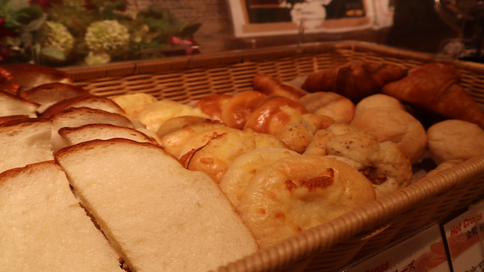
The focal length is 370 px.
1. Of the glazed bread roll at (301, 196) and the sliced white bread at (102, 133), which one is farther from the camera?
the sliced white bread
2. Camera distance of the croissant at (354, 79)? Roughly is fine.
48 centimeters
